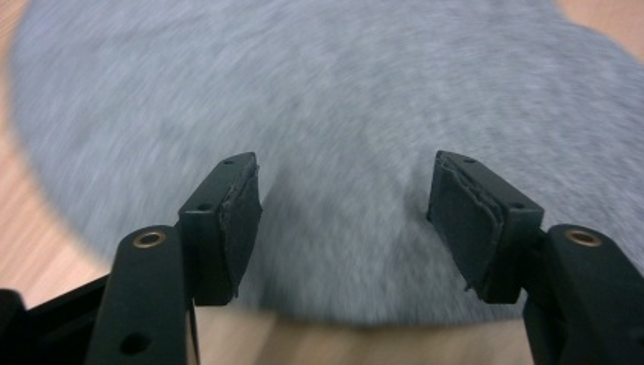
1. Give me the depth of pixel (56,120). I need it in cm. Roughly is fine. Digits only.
12
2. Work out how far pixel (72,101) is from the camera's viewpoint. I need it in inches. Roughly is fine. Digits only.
5
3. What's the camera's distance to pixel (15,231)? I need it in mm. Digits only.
110
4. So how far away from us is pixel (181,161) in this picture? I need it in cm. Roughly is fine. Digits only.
12
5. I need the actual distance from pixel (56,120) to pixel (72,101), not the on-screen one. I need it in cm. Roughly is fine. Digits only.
1
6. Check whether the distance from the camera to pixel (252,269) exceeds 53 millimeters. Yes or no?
Yes.
